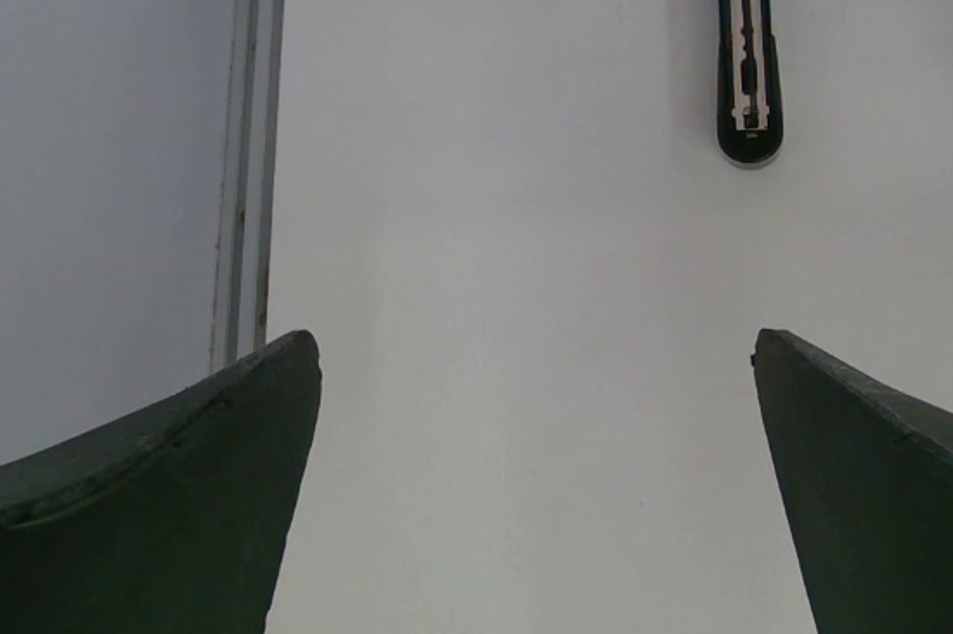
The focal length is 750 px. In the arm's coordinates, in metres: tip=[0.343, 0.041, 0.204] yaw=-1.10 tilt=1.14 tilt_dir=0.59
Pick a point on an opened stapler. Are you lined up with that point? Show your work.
Opened stapler: pixel (744, 16)
Spot straight below the gripper: (657, 405)
Offset right in the picture ~ 0.049 m
Offset up in the picture ~ 0.165 m
Picture right, in the arm's axes = (cos(yaw), sin(yaw)) = (cos(-1.10), sin(-1.10)) = (0.454, -0.891)
Picture up, in the arm's axes = (-sin(yaw), cos(yaw)) = (0.891, 0.454)
Move = offset right * picture right + offset up * picture up = 0.049 * (0.454, -0.891) + 0.165 * (0.891, 0.454) = (0.169, 0.031) m
Target = tip + move = (0.343, 0.041) + (0.169, 0.031) = (0.512, 0.072) m
Length of the move = sqrt(0.169**2 + 0.031**2) = 0.172 m
Lined up (within 0.02 m)? 0.172 >= 0.02, so no
